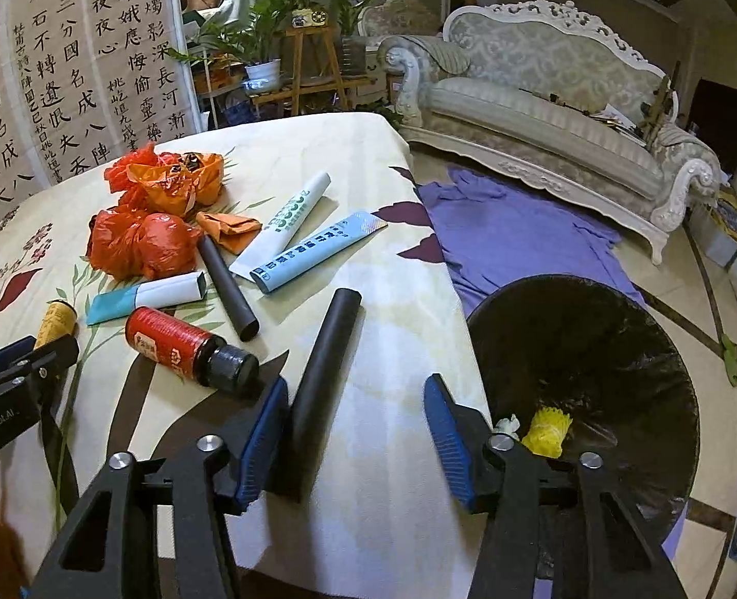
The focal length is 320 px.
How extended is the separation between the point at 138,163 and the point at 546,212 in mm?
1542

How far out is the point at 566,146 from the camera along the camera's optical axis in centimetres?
111.3

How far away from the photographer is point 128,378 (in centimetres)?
12.4

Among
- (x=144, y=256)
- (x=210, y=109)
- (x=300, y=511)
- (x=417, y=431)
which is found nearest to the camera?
(x=300, y=511)

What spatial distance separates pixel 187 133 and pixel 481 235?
3.988 ft

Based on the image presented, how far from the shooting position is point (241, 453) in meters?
0.072

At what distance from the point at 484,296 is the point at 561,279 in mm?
723

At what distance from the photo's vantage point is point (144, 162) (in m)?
0.189

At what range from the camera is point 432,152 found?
1646mm

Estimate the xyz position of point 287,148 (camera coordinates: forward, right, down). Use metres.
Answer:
(0.290, -0.081, -0.154)

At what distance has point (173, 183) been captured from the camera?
0.598 feet

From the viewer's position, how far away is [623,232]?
4.067ft

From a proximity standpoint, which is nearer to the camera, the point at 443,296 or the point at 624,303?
the point at 443,296

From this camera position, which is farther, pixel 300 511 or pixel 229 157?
pixel 229 157

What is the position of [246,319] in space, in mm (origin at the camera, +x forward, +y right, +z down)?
(138, -56, 9)

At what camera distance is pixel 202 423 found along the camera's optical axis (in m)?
0.114

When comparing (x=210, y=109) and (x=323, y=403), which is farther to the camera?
(x=210, y=109)

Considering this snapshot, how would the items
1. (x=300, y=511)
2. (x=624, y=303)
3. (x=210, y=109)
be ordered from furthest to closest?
(x=210, y=109)
(x=624, y=303)
(x=300, y=511)

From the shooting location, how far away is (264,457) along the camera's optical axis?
0.271ft

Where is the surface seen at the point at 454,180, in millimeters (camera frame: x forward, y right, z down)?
(1465, 432, -594)

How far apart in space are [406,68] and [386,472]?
1.760m

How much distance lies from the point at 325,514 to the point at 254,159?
29.6 cm

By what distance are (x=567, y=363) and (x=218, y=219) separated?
1.234ft
